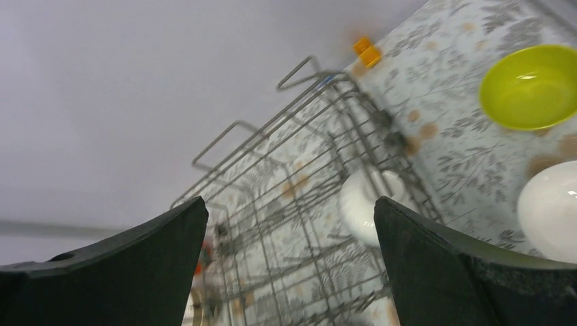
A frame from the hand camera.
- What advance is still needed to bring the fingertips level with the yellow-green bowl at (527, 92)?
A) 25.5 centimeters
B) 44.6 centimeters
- A)
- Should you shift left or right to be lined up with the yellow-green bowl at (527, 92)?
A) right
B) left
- A)
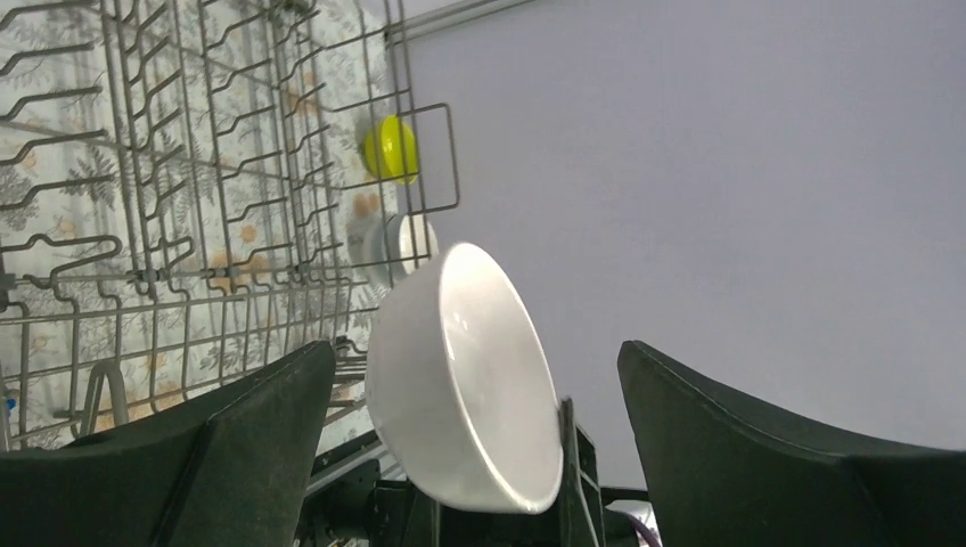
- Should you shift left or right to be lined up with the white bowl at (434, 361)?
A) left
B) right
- A)
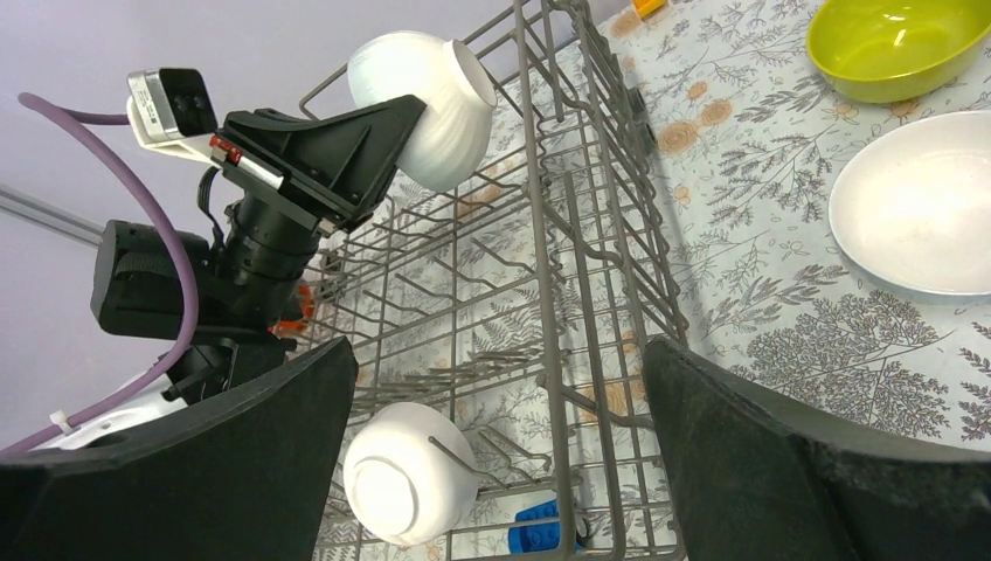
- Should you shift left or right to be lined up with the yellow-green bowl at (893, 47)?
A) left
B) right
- B)
